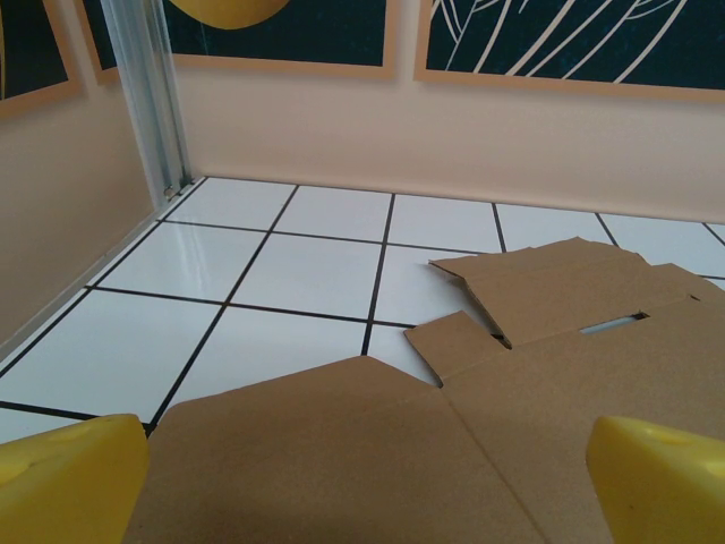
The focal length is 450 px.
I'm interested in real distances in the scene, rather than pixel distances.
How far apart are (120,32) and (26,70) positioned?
11.4cm

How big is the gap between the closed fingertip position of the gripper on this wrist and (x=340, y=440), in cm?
13.1

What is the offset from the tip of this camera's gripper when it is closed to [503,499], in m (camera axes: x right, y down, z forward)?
(0.060, 0.061, 0.096)

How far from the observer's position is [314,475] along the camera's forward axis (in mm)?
200

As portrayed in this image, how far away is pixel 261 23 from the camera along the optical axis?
0.42 meters

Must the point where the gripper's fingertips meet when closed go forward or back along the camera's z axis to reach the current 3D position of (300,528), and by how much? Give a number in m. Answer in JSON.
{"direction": "forward", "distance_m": 0.085}

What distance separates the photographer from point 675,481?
7.0cm

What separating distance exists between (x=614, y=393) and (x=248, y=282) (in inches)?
9.65

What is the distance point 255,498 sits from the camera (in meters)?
0.19

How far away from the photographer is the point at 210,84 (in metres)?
0.46

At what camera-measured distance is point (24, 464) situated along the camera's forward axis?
71 millimetres

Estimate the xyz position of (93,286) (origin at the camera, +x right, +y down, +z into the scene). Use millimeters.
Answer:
(-191, 8, 318)

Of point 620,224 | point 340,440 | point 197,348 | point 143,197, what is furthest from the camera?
point 143,197

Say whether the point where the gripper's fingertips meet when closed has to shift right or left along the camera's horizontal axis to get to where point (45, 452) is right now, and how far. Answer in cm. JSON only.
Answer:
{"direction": "left", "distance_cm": 5.4}

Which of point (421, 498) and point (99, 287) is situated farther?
point (99, 287)

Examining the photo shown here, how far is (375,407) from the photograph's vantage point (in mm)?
233

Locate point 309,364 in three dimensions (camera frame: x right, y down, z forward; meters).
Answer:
(-0.030, 0.053, 0.264)

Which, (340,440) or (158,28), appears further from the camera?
(158,28)

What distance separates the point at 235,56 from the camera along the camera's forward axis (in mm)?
444

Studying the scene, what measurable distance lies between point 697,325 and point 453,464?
21.4 cm

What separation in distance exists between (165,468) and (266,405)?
0.06 m

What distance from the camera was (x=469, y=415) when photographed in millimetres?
228

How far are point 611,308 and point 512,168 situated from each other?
0.20 meters

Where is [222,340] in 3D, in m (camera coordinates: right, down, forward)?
(-0.085, 0.041, 0.278)

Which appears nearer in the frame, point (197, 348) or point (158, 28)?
point (197, 348)

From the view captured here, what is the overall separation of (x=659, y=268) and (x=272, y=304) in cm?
30.5

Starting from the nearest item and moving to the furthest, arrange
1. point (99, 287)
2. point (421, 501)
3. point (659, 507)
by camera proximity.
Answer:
1. point (659, 507)
2. point (421, 501)
3. point (99, 287)
